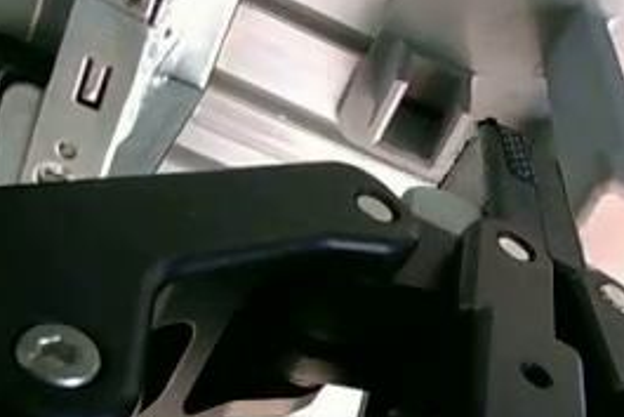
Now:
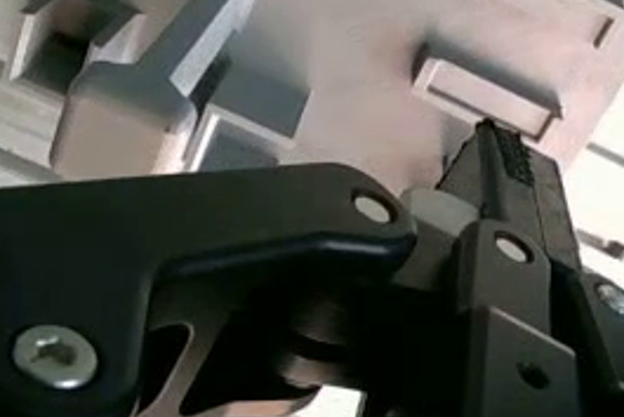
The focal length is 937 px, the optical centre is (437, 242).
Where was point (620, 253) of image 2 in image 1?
out of view
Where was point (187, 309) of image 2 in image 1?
on the gripper
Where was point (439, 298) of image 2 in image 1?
on the gripper
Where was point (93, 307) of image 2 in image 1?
on the gripper
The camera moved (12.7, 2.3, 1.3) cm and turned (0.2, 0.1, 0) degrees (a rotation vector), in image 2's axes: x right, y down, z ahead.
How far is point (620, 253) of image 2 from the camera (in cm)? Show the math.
Match in image 1: out of view, so can't triangulate
Depth by eye ≈ 41.6 cm
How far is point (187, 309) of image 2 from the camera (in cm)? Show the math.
Match in image 1: it moves with the camera, so can't triangulate
Depth by eye ≈ 9.6 cm
